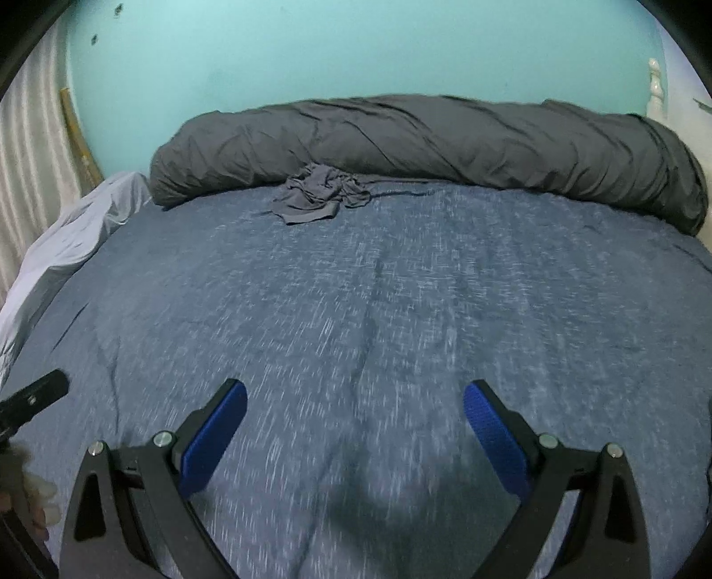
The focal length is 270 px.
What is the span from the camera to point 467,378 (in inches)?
9.57

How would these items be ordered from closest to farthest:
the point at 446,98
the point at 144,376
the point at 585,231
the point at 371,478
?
the point at 371,478 → the point at 144,376 → the point at 585,231 → the point at 446,98

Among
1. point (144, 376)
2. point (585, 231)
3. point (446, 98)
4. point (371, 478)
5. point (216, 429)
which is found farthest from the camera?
point (446, 98)

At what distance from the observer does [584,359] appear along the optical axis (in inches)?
8.92

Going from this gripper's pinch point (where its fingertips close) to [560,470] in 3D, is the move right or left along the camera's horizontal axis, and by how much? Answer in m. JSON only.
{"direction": "right", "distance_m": 0.057}

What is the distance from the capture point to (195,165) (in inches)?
22.81

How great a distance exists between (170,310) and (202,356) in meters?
0.136

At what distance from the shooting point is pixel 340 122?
0.540m

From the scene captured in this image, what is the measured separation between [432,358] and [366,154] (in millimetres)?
465

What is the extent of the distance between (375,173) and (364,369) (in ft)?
1.494

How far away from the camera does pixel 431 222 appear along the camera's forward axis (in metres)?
0.436

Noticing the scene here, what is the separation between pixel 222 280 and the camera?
38.7 centimetres

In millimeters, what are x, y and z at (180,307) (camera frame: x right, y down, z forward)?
(-272, 1, 360)

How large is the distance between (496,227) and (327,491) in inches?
17.61

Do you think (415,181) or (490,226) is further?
(415,181)

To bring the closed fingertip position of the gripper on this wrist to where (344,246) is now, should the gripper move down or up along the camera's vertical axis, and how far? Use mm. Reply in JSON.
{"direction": "up", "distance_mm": 129}

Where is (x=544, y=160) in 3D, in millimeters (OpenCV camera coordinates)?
(403, -313, 420)

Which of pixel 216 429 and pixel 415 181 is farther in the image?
pixel 415 181

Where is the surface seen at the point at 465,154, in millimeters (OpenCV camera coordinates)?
(230, -322, 479)

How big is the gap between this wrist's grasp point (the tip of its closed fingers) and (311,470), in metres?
0.129

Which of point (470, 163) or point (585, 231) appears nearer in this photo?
point (585, 231)

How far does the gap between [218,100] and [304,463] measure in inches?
44.85

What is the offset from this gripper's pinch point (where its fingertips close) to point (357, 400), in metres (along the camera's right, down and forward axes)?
(0.000, 0.050, 0.115)

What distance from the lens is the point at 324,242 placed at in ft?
1.389

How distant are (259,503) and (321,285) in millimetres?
267

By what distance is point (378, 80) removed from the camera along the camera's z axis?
61.4 cm

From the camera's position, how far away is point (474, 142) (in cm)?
46.7
